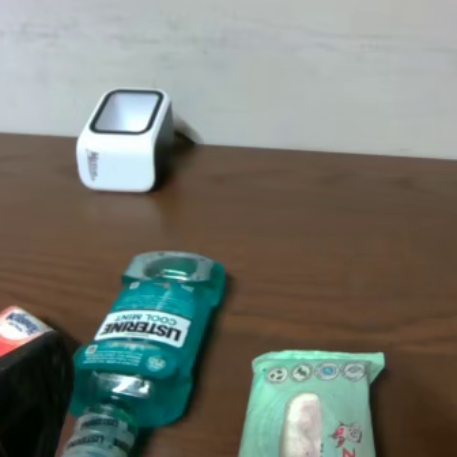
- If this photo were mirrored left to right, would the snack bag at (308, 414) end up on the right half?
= no
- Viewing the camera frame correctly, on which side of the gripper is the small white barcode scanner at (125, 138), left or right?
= left
